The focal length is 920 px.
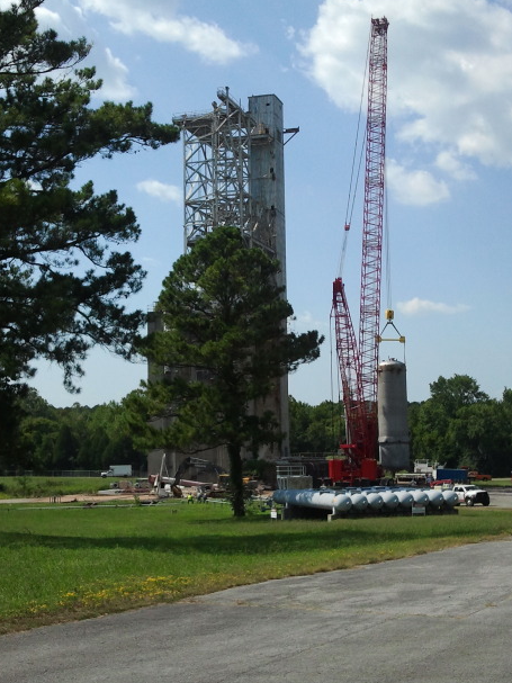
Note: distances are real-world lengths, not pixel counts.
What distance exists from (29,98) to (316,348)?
19.0 m

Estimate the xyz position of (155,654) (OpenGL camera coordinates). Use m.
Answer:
(-1.10, -3.44, -10.32)

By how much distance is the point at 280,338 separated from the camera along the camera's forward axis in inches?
1671

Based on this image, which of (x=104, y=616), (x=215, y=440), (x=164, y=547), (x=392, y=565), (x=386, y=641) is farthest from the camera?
(x=215, y=440)

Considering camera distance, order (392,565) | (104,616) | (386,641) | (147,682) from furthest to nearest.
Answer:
(392,565) > (104,616) > (386,641) > (147,682)

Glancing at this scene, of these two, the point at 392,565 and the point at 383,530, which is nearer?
the point at 392,565

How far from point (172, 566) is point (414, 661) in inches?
419

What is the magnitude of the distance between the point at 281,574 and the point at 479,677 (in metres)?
9.43

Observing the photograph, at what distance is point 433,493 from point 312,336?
410 inches

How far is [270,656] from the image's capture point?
33.1 ft

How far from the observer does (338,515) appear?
42965 millimetres

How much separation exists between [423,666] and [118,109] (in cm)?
2353

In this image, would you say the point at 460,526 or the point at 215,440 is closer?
the point at 460,526

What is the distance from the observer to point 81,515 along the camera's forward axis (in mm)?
52908

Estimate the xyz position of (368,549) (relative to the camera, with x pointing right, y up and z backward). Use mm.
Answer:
(2906, -5362, -23823)

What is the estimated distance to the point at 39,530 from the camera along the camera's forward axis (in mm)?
36729

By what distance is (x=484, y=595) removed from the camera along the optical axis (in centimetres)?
1467

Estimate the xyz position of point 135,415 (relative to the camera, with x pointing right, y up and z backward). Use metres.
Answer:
(-5.51, -3.39, -42.59)

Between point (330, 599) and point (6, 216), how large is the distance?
622 inches

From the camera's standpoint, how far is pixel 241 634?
11507 millimetres

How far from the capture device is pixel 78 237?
2896 cm

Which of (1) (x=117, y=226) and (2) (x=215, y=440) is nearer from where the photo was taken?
(1) (x=117, y=226)

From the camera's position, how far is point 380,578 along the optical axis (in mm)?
17301
